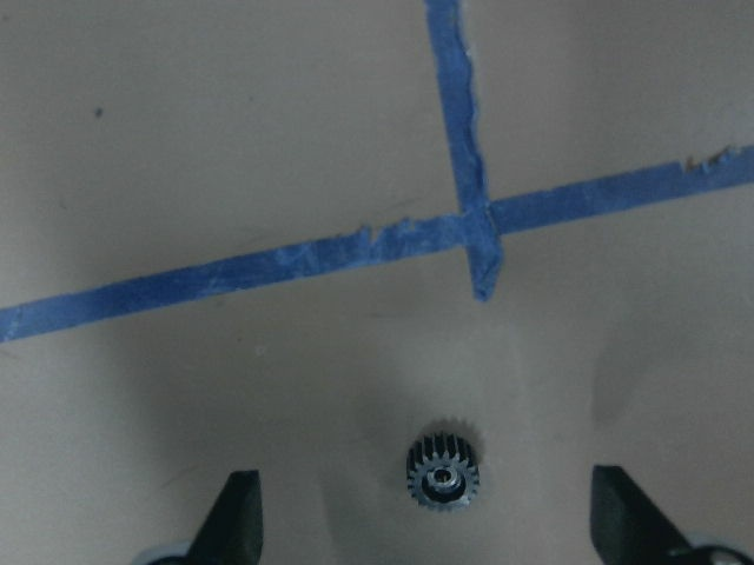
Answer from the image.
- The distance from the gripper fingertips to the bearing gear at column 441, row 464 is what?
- Roughly 8 millimeters.
